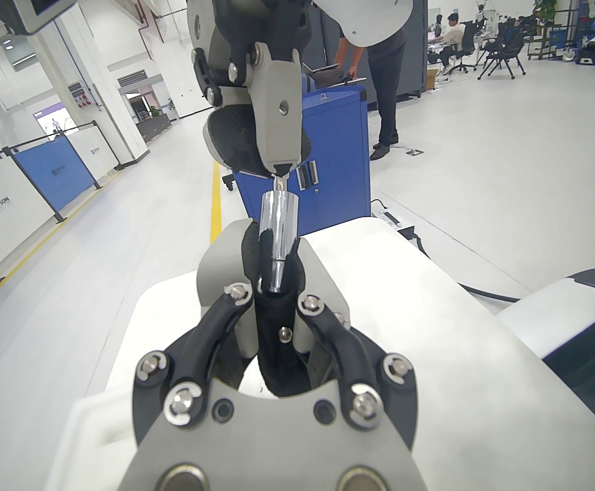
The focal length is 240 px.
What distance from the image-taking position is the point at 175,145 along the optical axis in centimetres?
521.5

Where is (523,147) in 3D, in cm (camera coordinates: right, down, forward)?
(198.0, -85.6, 208.8)

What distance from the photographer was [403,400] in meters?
0.068

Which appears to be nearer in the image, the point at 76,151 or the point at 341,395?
the point at 341,395

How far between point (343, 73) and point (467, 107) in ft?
7.516

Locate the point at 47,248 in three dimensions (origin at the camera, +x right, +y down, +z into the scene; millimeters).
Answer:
(-2984, 40, 2463)

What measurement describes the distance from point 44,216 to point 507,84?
7410 mm

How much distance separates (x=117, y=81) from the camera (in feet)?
16.631

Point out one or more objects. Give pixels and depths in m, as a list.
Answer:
- lock (278, 224): 0.116 m

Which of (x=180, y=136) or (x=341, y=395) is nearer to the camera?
(x=341, y=395)

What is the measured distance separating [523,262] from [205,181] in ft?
10.306

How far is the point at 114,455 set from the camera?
0.246m

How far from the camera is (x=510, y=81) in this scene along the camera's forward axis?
3.941m

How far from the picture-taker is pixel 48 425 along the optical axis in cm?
86.1

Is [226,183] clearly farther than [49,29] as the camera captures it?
No

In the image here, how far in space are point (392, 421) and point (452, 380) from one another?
0.295 metres

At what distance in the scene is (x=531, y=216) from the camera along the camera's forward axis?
1429 mm

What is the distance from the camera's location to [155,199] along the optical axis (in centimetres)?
297.3
